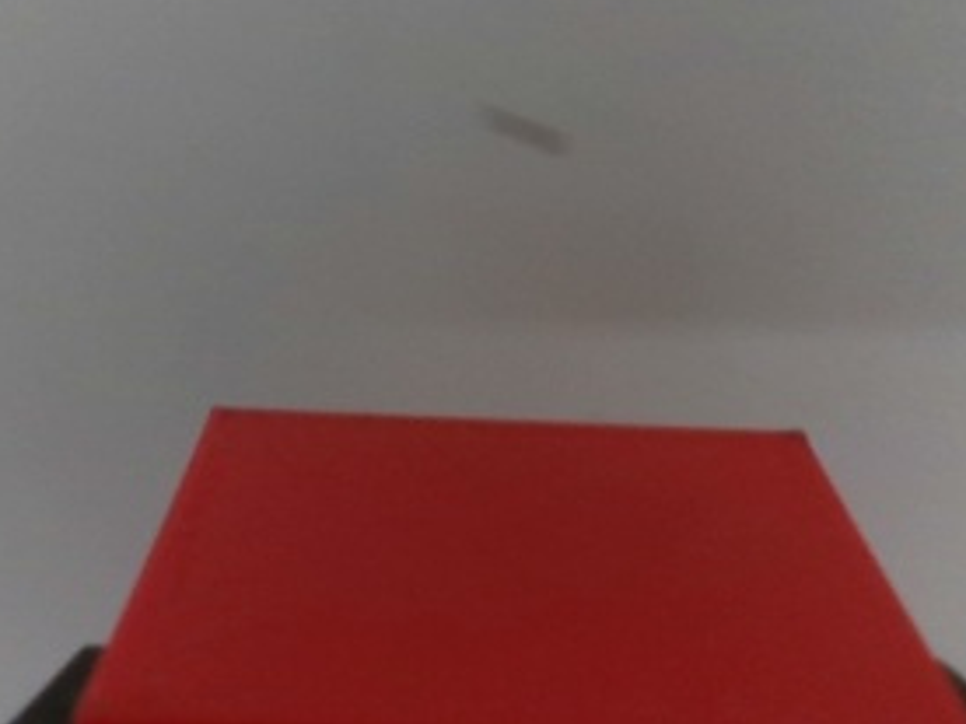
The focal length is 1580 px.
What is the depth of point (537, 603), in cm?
11.1
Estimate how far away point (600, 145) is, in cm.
18.4
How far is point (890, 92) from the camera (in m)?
0.18
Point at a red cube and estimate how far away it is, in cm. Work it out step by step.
Pixel: (523, 722)
Edge pixels: (85, 694), (953, 694)
Size in pixels = 953 - 85 = 868 px
Physical size ≈ 5.6 cm
Depth = focal length × physical size / size in pixels = 1580 × 5.6 / 868 = 10.2 cm
